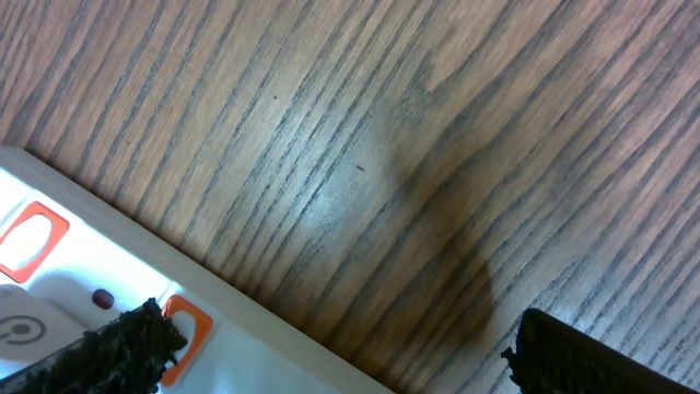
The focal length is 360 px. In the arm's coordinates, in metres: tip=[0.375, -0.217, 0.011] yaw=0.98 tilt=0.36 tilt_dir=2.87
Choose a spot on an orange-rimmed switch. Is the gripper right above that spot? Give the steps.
Orange-rimmed switch: pixel (33, 235)
Going straight down, the gripper lands at: (354, 295)
Offset right in the picture ≈ -0.097 m
Offset up in the picture ≈ 0.021 m
Picture right, in the arm's axes = (cos(yaw), sin(yaw)) = (cos(0.98), sin(0.98)) = (0.557, 0.830)
Picture up, in the arm's axes = (-sin(yaw), cos(yaw)) = (-0.830, 0.557)
Move = offset right * picture right + offset up * picture up = -0.097 * (0.557, 0.830) + 0.021 * (-0.830, 0.557) = (-0.071, -0.069) m
Target = tip + move = (0.375, -0.217) + (-0.071, -0.069) = (0.304, -0.286) m
Length of the move = sqrt((-0.071)^2 + (-0.069)^2) = 0.099 m
Lined up (within 0.02 m)? 0.099 >= 0.02, so no
